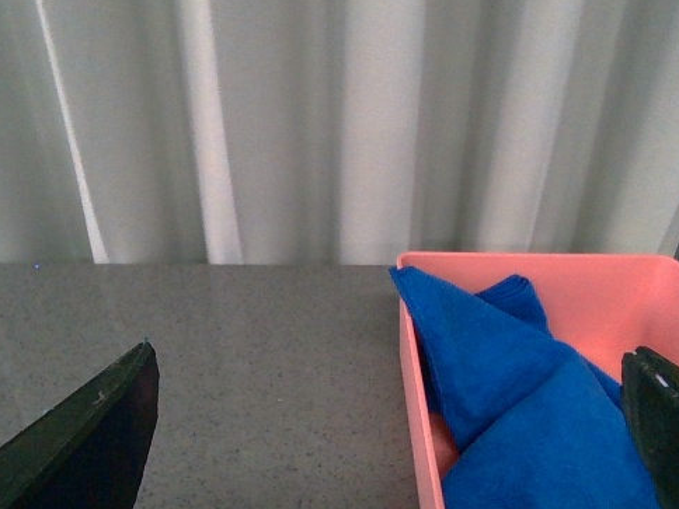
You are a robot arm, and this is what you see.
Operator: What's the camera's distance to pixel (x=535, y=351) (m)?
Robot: The camera is 0.448 meters from pixel (x=535, y=351).
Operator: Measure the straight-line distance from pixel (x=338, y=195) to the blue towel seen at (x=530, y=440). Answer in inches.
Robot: 13.9 inches or so.
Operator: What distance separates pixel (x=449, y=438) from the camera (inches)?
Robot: I'd say 17.7 inches.
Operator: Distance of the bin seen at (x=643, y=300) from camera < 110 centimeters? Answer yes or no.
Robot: Yes
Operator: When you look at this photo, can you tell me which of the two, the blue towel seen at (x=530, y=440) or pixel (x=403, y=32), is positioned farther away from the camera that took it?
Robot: Pixel (x=403, y=32) is farther.
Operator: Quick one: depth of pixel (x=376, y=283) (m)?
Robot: About 0.641 meters from the camera.
